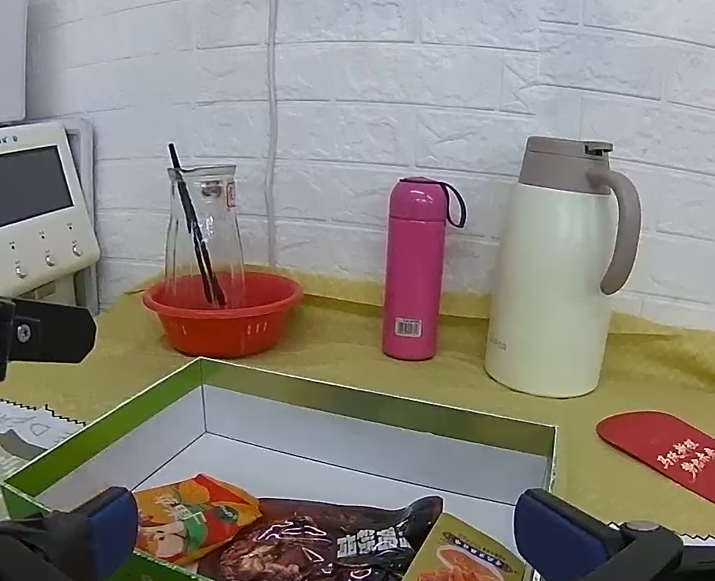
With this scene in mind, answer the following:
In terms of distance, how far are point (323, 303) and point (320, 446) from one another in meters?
0.33

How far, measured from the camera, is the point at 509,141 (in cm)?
64.8

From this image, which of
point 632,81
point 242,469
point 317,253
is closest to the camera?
point 242,469

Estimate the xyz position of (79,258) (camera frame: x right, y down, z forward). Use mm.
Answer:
(-392, -51, 771)

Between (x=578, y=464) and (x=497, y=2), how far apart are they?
0.50 meters

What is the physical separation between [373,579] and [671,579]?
24.6 cm

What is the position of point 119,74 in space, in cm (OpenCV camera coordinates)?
(-33.5, -31.7, 76.1)

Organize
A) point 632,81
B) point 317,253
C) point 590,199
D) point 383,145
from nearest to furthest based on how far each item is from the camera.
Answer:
point 590,199 → point 632,81 → point 383,145 → point 317,253

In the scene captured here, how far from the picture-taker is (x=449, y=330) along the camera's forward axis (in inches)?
27.71

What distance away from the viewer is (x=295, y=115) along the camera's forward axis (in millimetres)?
710

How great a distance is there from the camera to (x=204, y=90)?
73.4 cm

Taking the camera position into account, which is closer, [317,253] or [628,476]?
[628,476]

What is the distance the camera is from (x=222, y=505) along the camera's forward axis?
0.35 meters

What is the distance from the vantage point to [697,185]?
59.3 cm

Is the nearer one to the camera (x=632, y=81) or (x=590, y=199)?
(x=590, y=199)

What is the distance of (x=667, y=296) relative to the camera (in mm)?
634

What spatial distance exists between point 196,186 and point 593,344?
17.82 inches

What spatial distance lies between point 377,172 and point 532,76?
218 millimetres

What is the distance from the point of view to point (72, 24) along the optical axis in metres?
0.76

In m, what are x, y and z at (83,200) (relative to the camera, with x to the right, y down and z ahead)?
(-0.399, -0.139, 0.794)

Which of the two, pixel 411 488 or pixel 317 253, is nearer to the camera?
pixel 411 488

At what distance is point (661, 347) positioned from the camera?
2.046 feet

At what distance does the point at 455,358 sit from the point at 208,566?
42.2cm
